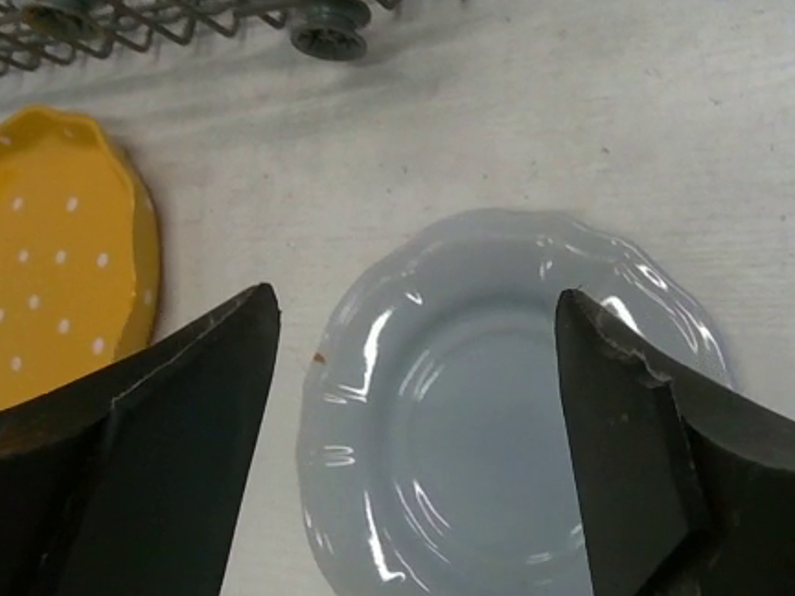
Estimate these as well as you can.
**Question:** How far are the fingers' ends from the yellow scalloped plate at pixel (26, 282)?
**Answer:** 29.7 cm

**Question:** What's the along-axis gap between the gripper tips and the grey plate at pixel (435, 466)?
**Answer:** 1.1 cm

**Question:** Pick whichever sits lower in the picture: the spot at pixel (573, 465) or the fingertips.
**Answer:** the spot at pixel (573, 465)

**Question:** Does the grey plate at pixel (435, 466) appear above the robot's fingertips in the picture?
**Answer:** no

